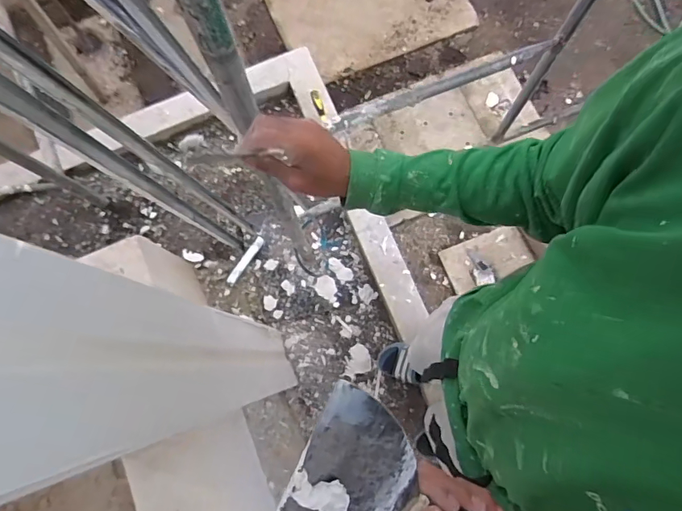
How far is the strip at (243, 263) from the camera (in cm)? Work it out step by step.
Edge pixels: (262, 237), (228, 283)
Actual size ≈ 20.5 cm
Size in the image = sqrt((262 - 228)^2 + (283 - 237)^2) = 57 px
Focal length ≈ 450 px
Depth = focal length * actual size / size in the image = 450 * 20.5 / 57 = 161.8 cm
